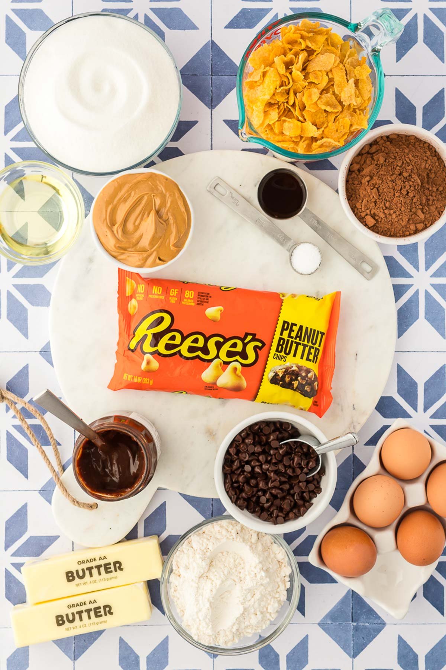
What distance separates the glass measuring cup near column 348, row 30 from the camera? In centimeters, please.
approximately 59.2 cm
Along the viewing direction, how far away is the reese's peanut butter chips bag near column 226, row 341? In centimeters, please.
approximately 59.9 cm
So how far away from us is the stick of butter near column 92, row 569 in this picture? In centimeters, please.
approximately 61.7 cm
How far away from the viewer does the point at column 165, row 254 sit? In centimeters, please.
approximately 57.2 cm
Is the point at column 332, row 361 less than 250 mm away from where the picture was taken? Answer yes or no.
no
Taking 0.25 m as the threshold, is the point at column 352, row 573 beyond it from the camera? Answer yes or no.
yes
